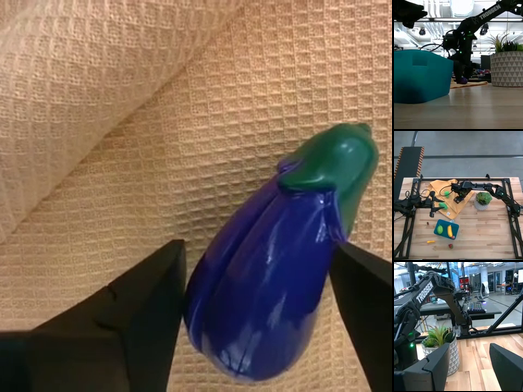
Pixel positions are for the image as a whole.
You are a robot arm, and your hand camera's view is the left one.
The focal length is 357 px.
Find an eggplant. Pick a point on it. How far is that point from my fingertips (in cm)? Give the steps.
Where the fingertips would meet: pixel (268, 255), depth: about 10.9 cm
Eggplant: pixel (274, 271), depth: about 8.4 cm
Ahead = object depth - fingertip depth = 8.4 - 10.9 = -2.5 cm
Right of the fingertips: about -0.1 cm
Down from the fingertips: about 0.0 cm
Total distance = sqrt(ahead^2 + right^2 + down^2) = sqrt((-2.5)^2 + (-0.1)^2 + 0.0^2) = 2.5 cm
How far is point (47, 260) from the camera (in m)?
0.112
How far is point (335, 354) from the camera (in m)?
0.120
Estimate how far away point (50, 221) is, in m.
0.110
